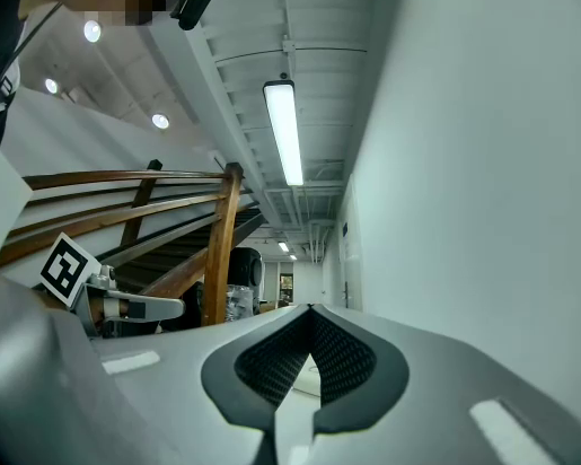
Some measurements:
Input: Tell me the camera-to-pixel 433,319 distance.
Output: Depth: 0.41 m.
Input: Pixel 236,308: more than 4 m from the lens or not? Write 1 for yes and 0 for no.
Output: 0
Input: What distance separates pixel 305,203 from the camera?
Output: 2.70 m from the camera.
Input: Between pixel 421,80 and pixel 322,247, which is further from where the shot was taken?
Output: Looks like pixel 322,247.
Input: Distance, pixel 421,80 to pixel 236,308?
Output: They're about 2.22 m apart.
